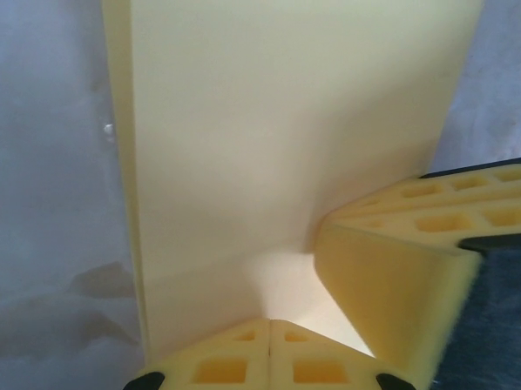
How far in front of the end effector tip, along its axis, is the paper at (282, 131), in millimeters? 15
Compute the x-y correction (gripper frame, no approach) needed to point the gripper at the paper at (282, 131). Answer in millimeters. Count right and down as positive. 3, -53
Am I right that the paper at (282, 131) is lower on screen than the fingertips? no
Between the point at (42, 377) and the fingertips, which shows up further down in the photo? the point at (42, 377)
